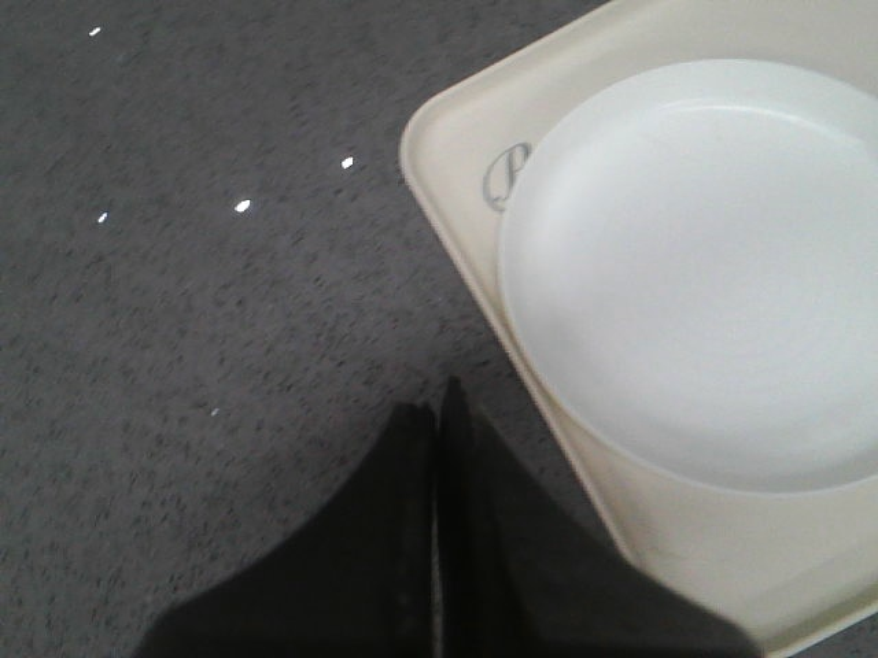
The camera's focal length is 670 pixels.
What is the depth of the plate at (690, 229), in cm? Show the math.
True size ≈ 17.8 cm
Opposite edges: (687, 63), (687, 480)
Size in the image = 480 − 63 = 417 px
Distance = focal length × true size / size in the image = 670 × 17.8 / 417 = 28.6 cm
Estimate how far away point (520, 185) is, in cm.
29.8
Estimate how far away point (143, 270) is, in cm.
33.4
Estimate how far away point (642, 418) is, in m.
0.27
